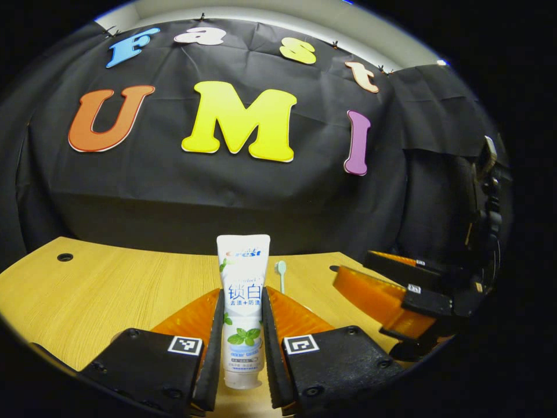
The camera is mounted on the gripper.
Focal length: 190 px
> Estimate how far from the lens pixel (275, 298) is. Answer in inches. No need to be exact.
Maybe 5 in.
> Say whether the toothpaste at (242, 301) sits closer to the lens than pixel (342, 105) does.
yes
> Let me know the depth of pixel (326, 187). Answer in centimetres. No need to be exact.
The camera is 65 cm from pixel (326, 187).
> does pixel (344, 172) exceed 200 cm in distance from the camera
no
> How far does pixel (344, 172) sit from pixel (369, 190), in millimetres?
It comes to 168 mm.
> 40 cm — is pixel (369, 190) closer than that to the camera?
no
